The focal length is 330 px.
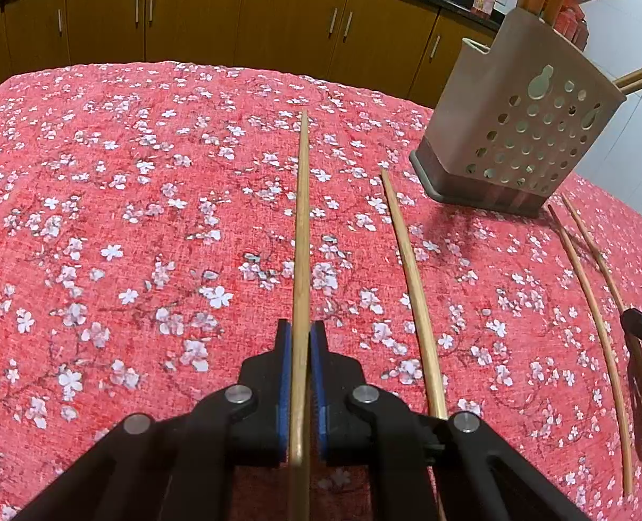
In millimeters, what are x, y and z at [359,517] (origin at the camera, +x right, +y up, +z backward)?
(16, -93, -91)

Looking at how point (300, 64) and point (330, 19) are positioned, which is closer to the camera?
point (330, 19)

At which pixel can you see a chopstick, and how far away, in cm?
[302, 225], 16.3 cm

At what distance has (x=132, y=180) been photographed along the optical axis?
0.526 ft

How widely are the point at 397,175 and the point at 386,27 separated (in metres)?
1.193

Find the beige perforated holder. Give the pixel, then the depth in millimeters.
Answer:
(524,118), 163 millimeters

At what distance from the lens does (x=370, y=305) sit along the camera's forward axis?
0.150m

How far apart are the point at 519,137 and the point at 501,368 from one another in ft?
0.475

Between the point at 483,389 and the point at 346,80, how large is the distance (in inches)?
53.33

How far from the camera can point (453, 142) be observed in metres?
0.191

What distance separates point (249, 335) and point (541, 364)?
0.533 ft

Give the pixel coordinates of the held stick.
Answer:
(407,267)

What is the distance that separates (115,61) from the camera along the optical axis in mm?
962

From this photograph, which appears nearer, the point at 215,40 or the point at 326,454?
the point at 326,454

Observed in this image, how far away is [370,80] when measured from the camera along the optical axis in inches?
48.17

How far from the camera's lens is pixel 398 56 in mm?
1134

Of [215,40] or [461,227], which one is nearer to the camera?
[461,227]

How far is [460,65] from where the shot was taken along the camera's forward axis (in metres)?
0.172

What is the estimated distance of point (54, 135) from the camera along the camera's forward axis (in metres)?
0.168

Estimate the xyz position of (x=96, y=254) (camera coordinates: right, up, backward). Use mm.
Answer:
(-105, 2, -127)

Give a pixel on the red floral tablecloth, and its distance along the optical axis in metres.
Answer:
[88,225], 0.135 metres
